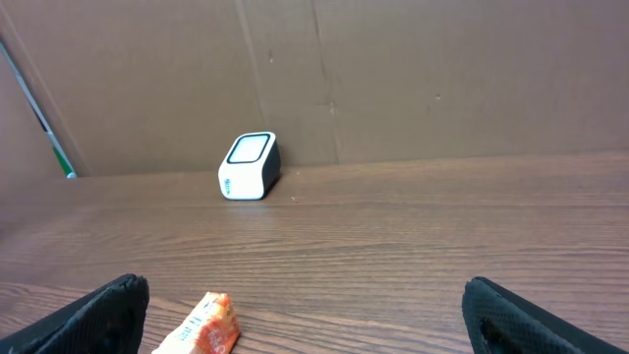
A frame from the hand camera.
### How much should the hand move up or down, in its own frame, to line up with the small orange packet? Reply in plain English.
In the wrist camera image, the vertical offset of the small orange packet from the gripper's pointing line is 6.4 inches down.

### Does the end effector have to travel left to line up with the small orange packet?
Yes.

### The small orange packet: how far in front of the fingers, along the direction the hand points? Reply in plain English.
To be level with the small orange packet, the gripper must still advance 4.5 inches.

